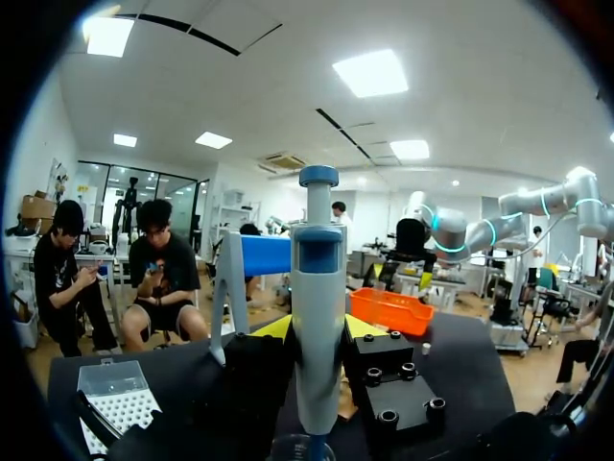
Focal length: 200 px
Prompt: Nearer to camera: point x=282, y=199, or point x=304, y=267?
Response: point x=304, y=267

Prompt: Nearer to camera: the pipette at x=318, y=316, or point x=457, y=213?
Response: the pipette at x=318, y=316

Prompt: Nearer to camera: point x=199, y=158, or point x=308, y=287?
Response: point x=308, y=287

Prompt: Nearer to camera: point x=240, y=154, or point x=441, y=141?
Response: point x=441, y=141

